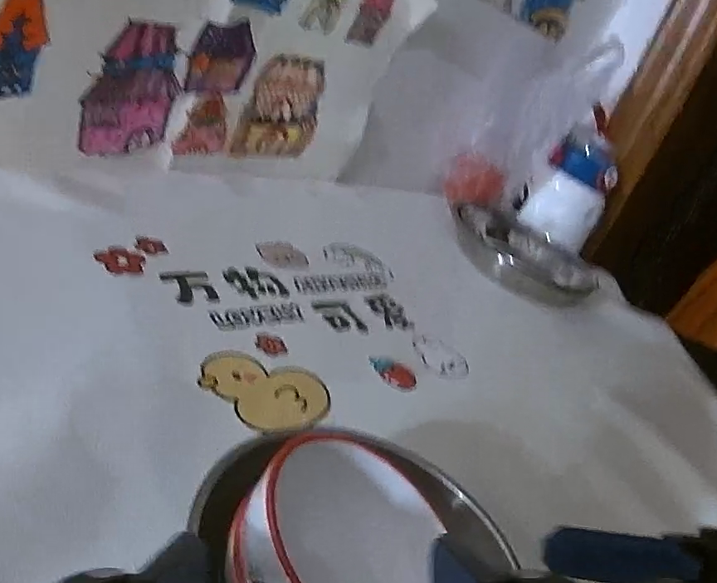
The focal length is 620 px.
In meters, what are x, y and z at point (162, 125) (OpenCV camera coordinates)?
(-0.156, -0.139, 0.476)

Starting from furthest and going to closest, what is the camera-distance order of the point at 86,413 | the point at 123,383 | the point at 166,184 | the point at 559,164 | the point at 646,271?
the point at 646,271 → the point at 559,164 → the point at 166,184 → the point at 123,383 → the point at 86,413

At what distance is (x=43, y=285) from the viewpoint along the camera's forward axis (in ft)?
1.029

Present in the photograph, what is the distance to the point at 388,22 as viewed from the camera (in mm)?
552

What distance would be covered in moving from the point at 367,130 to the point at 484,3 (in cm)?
19.3

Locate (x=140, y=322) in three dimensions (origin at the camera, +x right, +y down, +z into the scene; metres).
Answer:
(-0.118, 0.015, 0.322)

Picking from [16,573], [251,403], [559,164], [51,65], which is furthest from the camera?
[559,164]

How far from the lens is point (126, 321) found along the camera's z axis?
319 mm

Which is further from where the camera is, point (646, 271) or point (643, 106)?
point (646, 271)

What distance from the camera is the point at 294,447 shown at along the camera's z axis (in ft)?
0.610

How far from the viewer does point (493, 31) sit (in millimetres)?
641

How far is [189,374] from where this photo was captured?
30.6 centimetres

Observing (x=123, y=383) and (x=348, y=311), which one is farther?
(x=348, y=311)

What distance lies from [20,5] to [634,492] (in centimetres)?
53.8

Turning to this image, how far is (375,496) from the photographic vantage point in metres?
0.203

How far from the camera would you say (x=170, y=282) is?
1.204 ft

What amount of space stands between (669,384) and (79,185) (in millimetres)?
571

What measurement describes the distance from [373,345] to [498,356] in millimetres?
116

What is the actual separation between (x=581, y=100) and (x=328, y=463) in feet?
1.911

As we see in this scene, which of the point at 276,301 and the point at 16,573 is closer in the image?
the point at 16,573

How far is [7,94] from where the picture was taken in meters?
0.373

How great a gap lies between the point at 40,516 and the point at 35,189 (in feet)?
0.889

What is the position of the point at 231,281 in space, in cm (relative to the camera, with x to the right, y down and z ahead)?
(-8.1, -0.7, 39.6)
